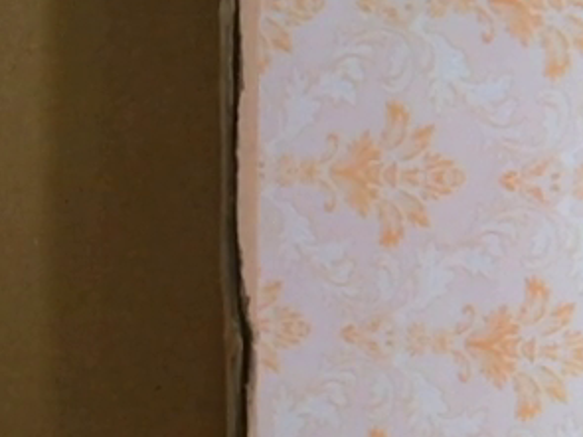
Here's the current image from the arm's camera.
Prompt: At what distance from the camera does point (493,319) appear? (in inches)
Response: 13

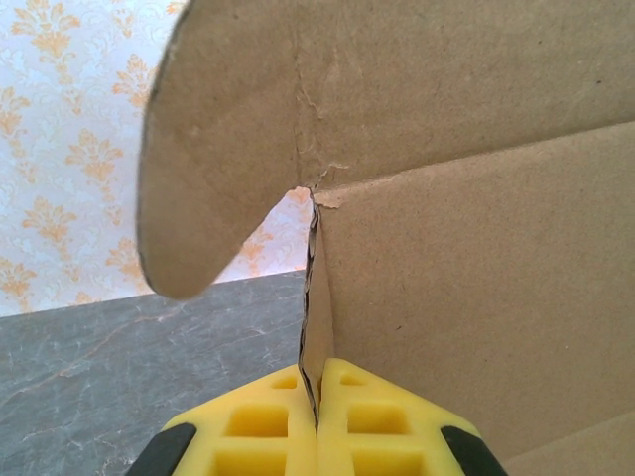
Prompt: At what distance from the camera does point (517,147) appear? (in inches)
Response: 4

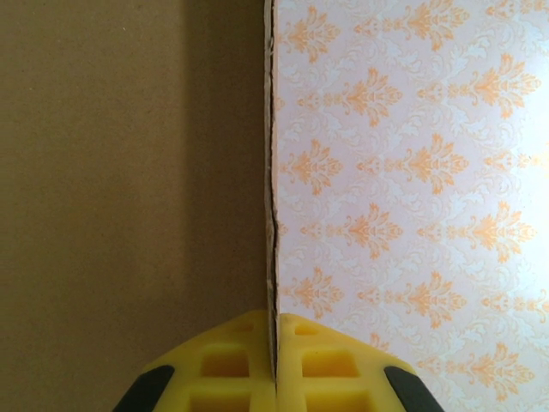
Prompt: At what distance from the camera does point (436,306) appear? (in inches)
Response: 14

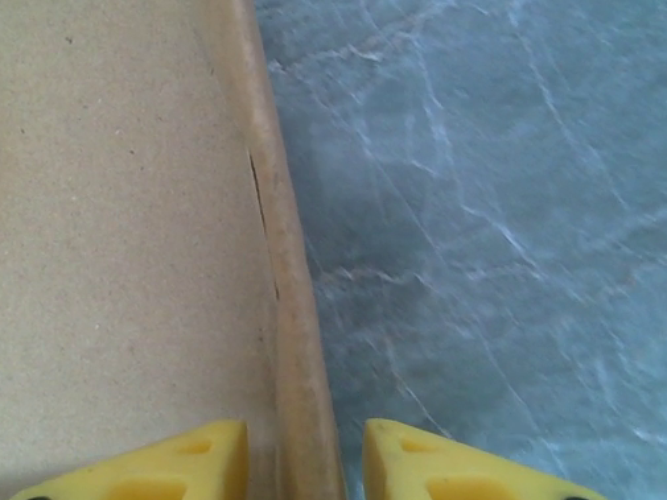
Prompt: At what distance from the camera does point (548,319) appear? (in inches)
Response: 5

